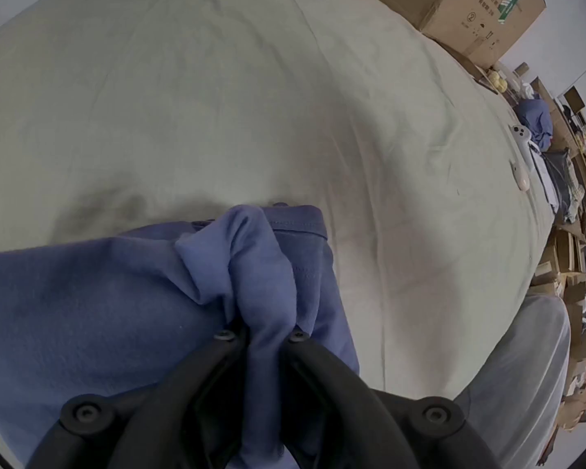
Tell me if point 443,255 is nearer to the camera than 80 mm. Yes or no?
no
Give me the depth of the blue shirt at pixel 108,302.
90 mm
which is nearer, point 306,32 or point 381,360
point 381,360
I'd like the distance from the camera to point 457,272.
185 mm
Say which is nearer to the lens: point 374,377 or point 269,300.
point 269,300
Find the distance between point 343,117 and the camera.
187 mm
